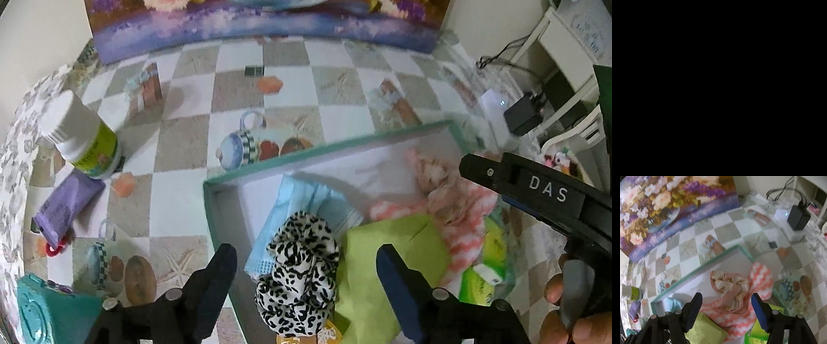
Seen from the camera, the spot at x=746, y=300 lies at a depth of 14.4 centimetres.
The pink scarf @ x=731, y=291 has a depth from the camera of 14.9 centimetres.
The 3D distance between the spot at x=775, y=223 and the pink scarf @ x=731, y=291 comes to 24.0 centimetres.
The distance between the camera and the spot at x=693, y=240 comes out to 26.6 centimetres.
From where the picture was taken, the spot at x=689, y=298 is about 19.2 centimetres away.
